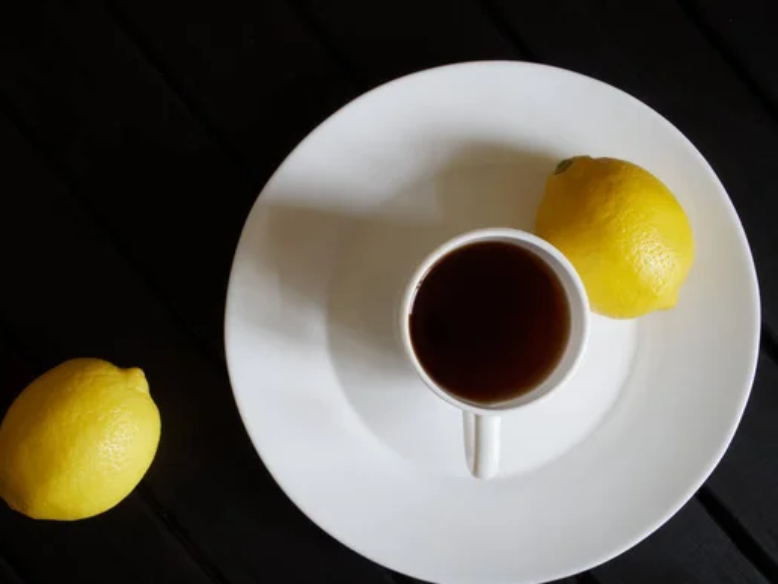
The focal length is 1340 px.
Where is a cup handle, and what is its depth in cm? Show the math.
Location: (483, 444)
Endpoints: (481, 415), (484, 479)
Span in the image = √((484 − 481)² + (479 − 415)²) = 64 px
Actual span ≈ 2.6 cm
Distance from the camera = focal length × actual span / span in the image = 1340 × 2.6 / 64 = 54.4 cm
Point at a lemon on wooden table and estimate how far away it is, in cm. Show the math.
Location: (76, 441)
Endpoints: (6, 501), (145, 379)
Span in the image = √((145 − 6)² + (501 − 379)²) = 185 px
Actual span ≈ 8.0 cm
Distance from the camera = focal length × actual span / span in the image = 1340 × 8.0 / 185 = 57.9 cm
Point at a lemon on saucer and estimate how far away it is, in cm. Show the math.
Location: (618, 234)
Endpoints: (561, 162), (673, 305)
Span in the image = √((673 − 561)² + (305 − 162)²) = 182 px
Actual span ≈ 7.5 cm
Distance from the camera = focal length × actual span / span in the image = 1340 × 7.5 / 182 = 55.2 cm
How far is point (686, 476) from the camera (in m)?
0.591
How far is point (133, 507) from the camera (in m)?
0.638
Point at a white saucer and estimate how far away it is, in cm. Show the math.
Location: (383, 406)
Endpoints: (297, 148), (664, 519)
Span in the image = √((664 − 297)² + (519 − 148)²) = 522 px
Actual span ≈ 23.1 cm
Distance from the camera = focal length × actual span / span in the image = 1340 × 23.1 / 522 = 59.3 cm
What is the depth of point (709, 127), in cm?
63.7
